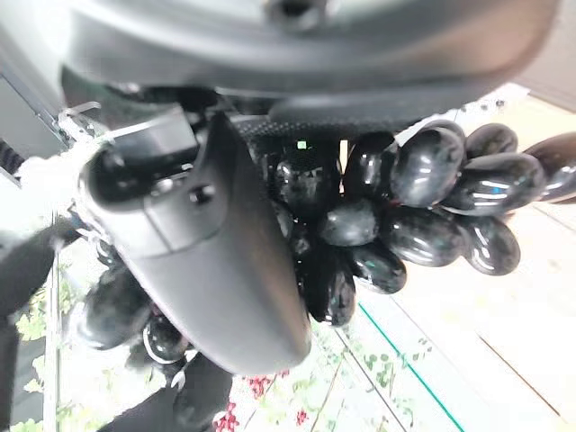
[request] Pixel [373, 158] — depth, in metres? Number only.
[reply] 0.085
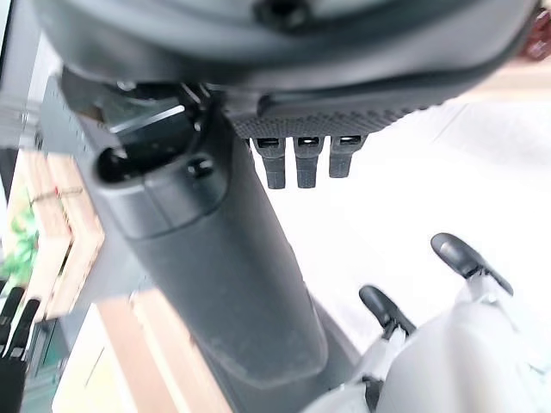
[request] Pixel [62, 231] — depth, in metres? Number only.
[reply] 0.694
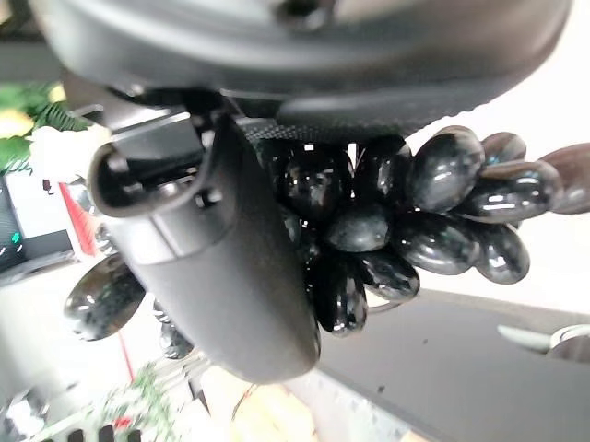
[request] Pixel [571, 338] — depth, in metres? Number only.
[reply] 0.456
